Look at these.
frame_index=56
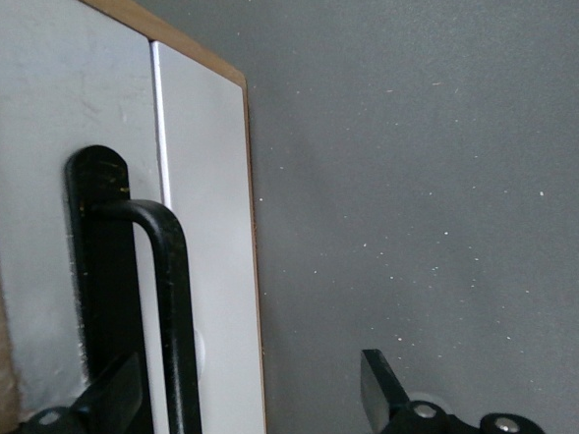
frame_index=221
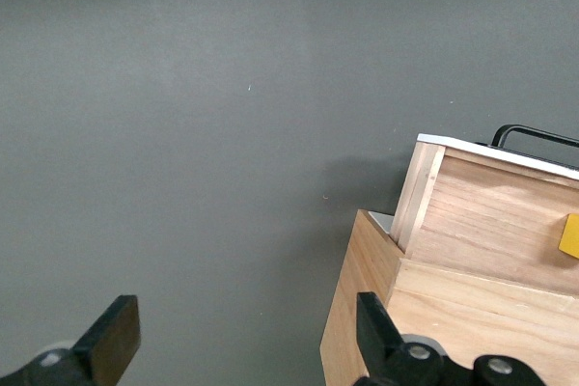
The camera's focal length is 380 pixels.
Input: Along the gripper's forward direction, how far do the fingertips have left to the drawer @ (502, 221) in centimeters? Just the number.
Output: 30.4
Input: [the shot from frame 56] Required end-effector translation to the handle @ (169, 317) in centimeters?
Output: left: 2.7; up: 3.4; back: 2.7
